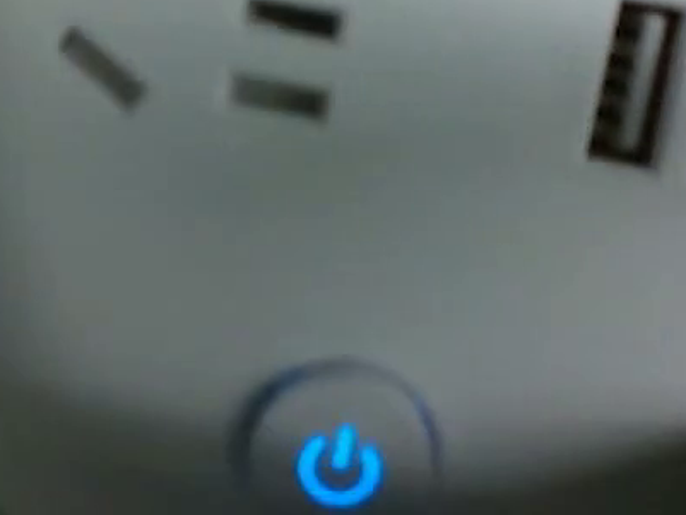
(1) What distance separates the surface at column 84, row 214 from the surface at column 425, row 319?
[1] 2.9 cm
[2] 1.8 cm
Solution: 1
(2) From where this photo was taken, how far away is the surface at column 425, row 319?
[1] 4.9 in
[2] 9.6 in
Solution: 1
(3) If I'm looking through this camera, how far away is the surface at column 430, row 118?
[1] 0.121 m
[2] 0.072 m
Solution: 1
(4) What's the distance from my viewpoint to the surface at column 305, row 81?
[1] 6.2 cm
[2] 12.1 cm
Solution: 2
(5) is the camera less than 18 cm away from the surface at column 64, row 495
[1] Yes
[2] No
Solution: 1
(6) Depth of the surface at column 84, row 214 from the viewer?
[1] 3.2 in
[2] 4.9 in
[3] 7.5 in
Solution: 2
